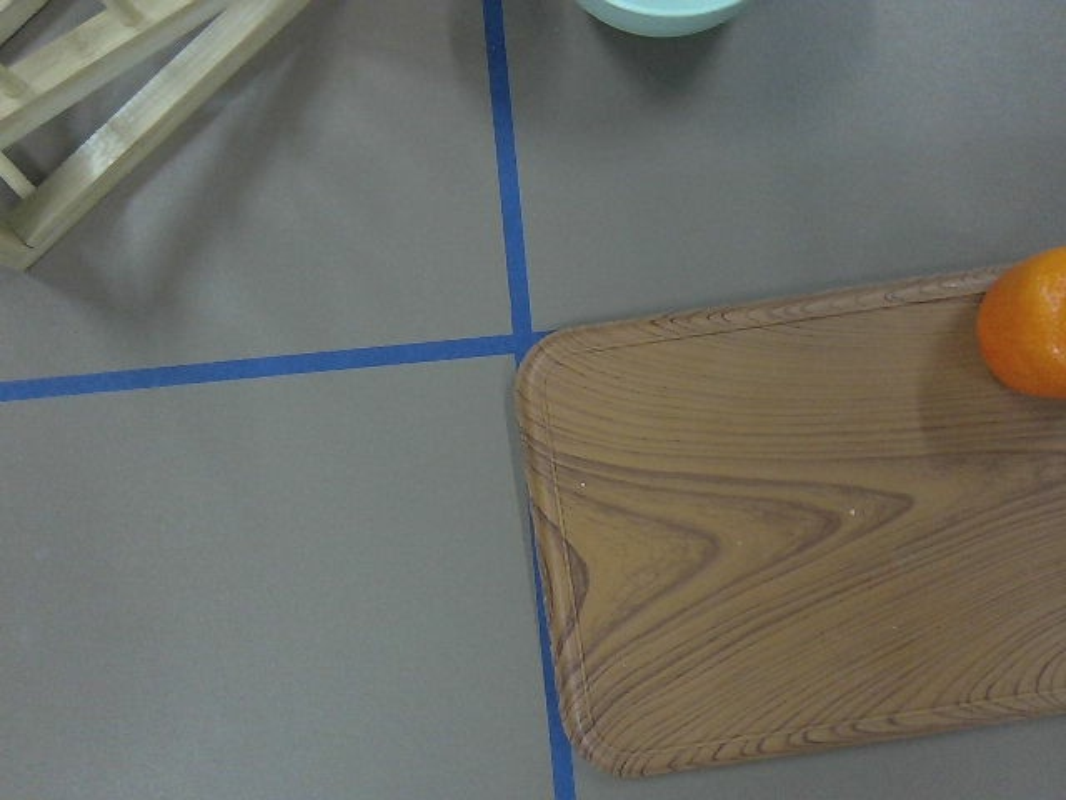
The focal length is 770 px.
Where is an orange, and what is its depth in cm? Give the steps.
Pixel: (1023, 307)
Opposite edges: (1021, 264), (1021, 390)
Apparent size = 390 - 264 = 126 px
Physical size ≈ 5.8 cm
Depth = focal length * physical size / apparent size = 770 * 5.8 / 126 = 35.4 cm
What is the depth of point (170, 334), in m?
0.40
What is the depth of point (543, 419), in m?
0.38
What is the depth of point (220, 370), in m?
0.40
